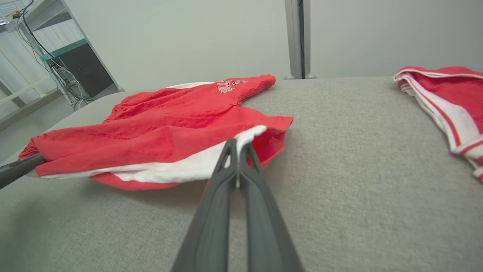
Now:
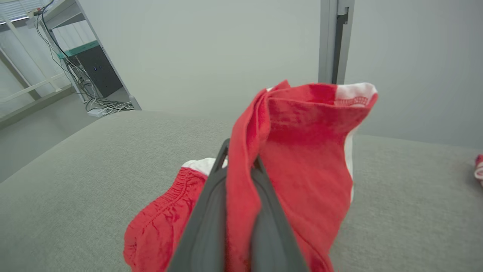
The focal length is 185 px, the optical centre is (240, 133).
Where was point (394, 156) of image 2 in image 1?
[340, 83]
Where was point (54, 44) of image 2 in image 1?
[38, 45]
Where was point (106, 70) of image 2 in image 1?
[91, 70]
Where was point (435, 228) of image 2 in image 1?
[360, 112]
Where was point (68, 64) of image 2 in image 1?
[51, 66]
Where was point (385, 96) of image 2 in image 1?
[346, 57]
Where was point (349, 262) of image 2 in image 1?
[296, 135]
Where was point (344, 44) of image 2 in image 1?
[307, 14]
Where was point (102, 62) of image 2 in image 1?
[85, 62]
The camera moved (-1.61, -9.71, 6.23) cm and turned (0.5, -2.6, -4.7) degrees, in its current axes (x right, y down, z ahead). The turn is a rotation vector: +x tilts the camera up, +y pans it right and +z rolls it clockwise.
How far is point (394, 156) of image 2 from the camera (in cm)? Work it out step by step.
In image 1: (340, 83)
Lens distortion: too large to triangulate
Estimated depth ~ 23.6 cm
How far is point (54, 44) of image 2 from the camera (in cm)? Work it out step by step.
In image 1: (38, 45)
Lens distortion: too large to triangulate
Estimated depth ~ 133.9 cm
